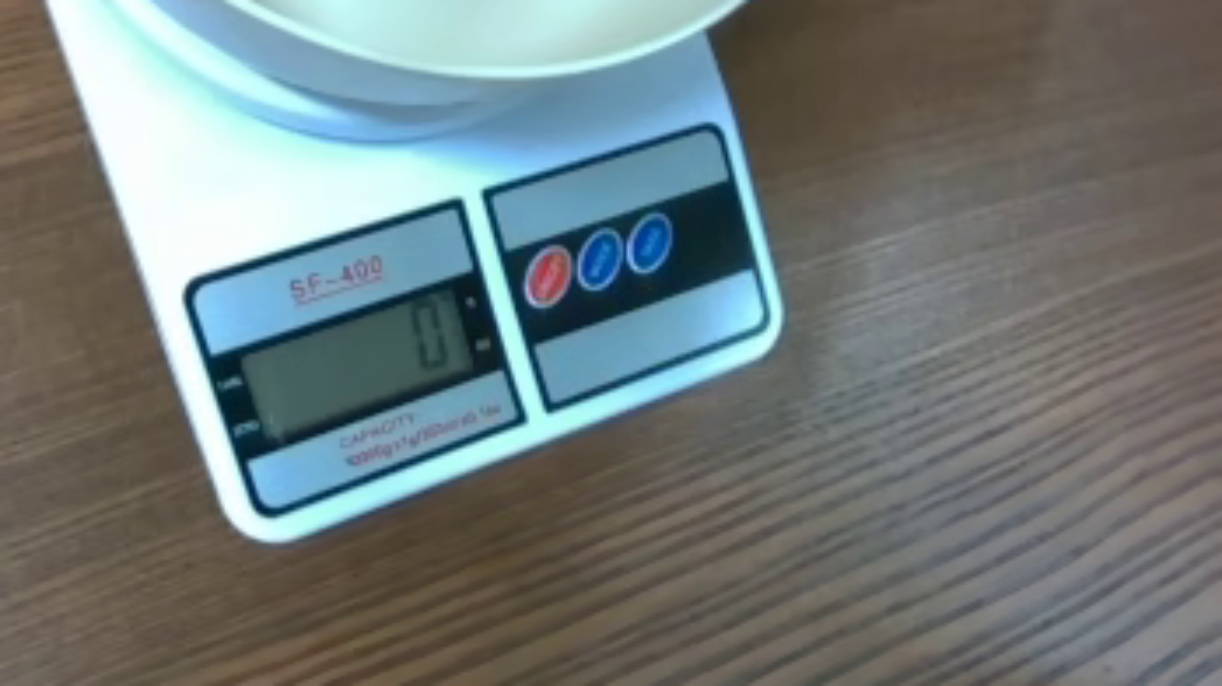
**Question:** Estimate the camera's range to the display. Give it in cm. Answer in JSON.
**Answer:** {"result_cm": 26.0}

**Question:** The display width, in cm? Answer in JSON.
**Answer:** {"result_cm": 2.0}

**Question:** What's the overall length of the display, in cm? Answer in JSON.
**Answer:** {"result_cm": 5.2}

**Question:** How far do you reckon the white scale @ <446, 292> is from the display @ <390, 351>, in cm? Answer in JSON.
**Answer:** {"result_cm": 1.9}

